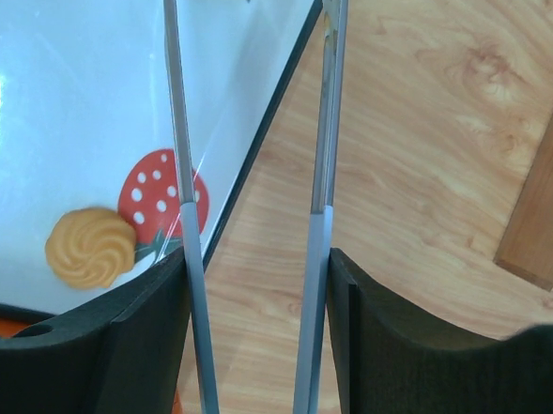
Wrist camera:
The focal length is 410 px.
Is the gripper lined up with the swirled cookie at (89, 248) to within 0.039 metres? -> no
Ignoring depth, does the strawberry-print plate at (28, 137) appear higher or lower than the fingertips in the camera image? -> higher
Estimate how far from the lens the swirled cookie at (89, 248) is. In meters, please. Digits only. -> 0.197
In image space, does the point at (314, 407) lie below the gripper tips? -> yes
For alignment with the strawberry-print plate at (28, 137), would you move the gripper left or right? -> left
